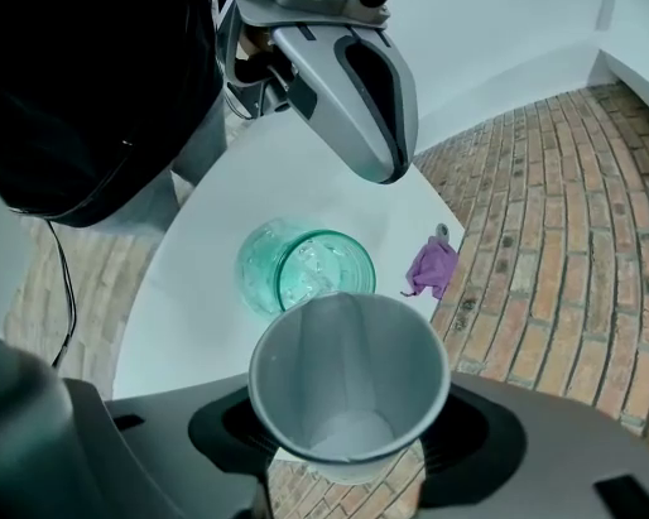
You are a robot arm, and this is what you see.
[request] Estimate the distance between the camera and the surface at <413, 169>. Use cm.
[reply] 45
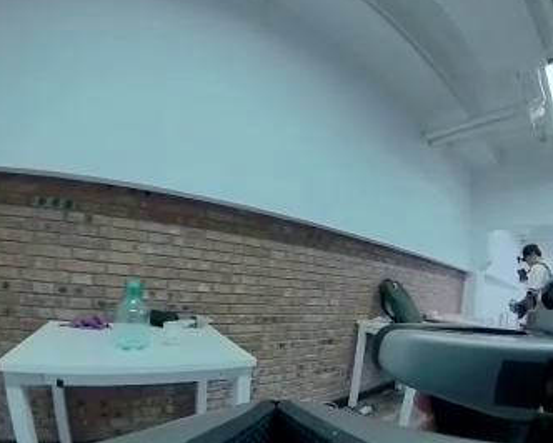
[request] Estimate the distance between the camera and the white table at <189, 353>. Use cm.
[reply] 77
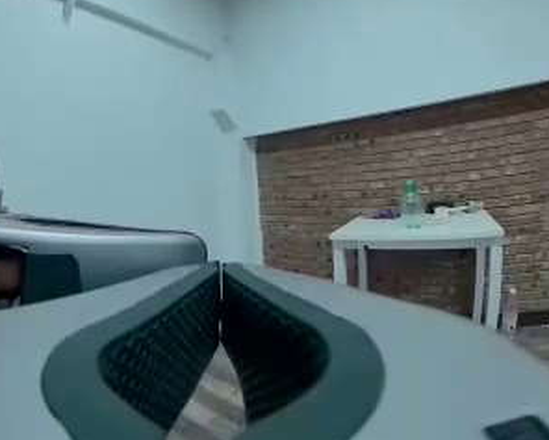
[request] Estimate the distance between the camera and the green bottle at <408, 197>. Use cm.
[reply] 141
